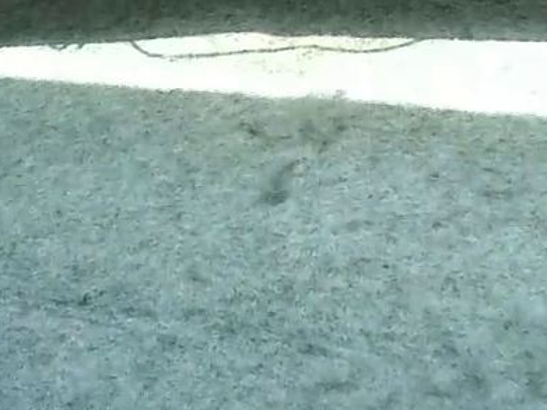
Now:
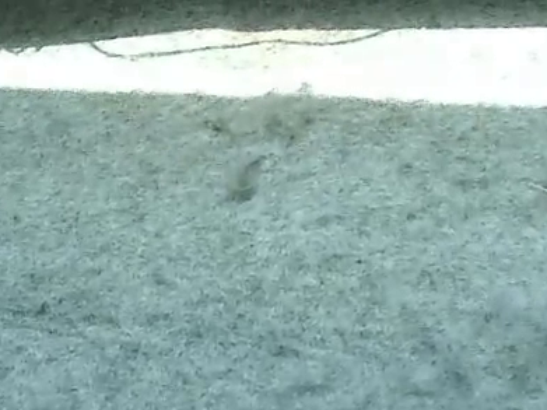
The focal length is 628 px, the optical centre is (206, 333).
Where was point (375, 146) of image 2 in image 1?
[405, 154]
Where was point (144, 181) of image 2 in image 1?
[182, 180]
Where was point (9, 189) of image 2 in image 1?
[52, 183]
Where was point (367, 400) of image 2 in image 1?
[389, 399]
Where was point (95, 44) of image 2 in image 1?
[136, 43]
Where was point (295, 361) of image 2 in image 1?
[323, 359]
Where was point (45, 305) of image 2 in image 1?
[87, 297]
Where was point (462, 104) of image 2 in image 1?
[490, 116]
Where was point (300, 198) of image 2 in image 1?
[330, 202]
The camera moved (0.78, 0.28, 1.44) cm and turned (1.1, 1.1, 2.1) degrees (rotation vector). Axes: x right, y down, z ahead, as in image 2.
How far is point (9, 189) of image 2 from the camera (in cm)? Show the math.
In image 1: (52, 183)
Lens distortion: small
With the camera's turn undone = (52, 183) rotated by (-1.1, -1.1, -2.1) degrees = (35, 201)
Shift in x = 35 − 9 = 26 px
Pixels from centre = 35 − 206 = -171 px
Depth = (focal length × move right − pixels from centre × move ahead) / shift = (628 × 0.78 − (-171) × 1.44) / 26 = (489.84 − (-246.24)) / 26 = 736.08 / 26 = 28.3 cm
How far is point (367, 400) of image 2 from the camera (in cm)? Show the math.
In image 1: (389, 399)
Lens distortion: small
With the camera's turn undone = (389, 399) rotated by (-1.1, -1.1, -2.1) degrees = (379, 404)
Shift in x = 379 − 367 = 12 px
Pixels from centre = 379 − 206 = 173 px
Depth = (focal length × move right − pixels from centre × move ahead) / shift = (628 × 0.78 − 173 × 1.44) / 12 = (489.84 − 249.12) / 12 = 240.72 / 12 = 20.1 cm
